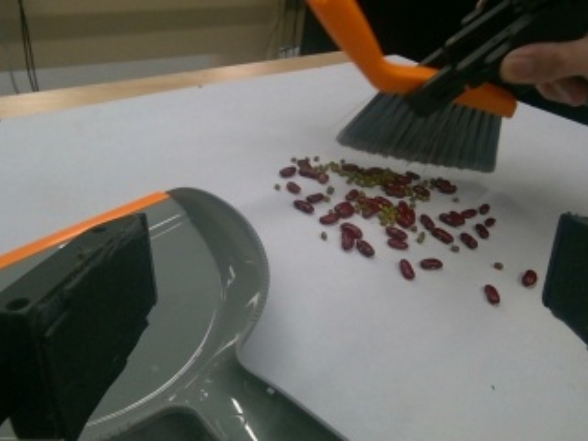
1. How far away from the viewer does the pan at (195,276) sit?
22.9 cm
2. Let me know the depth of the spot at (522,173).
38.8 cm
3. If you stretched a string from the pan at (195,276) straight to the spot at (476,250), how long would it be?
19.5 cm
